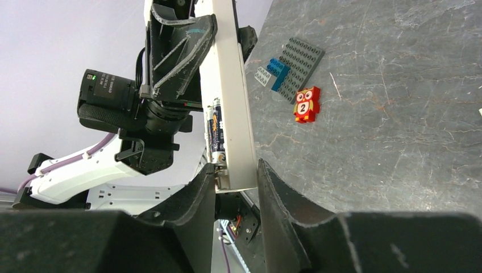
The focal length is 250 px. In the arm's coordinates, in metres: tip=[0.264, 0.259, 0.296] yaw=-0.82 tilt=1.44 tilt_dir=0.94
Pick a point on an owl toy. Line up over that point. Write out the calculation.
Owl toy: at (307, 106)
Where the gripper would land: (237, 165)
Gap right in the picture ≈ -0.142 m, ignoring height (the point only appears right of the landing spot because of the viewpoint)
Gap up in the picture ≈ 0.220 m
Picture right, in the arm's axes = (cos(yaw), sin(yaw)) = (cos(-0.82), sin(-0.82)) = (0.682, -0.731)
Picture up, in the arm's axes = (-sin(yaw), cos(yaw)) = (0.731, 0.682)
Move = gap right × picture right + gap up × picture up = -0.142 × (0.682, -0.731) + 0.220 × (0.731, 0.682) = (0.064, 0.254) m
New position = tip + move = (0.264, 0.259) + (0.064, 0.254) = (0.328, 0.513) m
Distance to move = √(0.064² + 0.254²) = 0.262 m
Lined up already (within 0.02 m)? 0.262 ≥ 0.02, so no
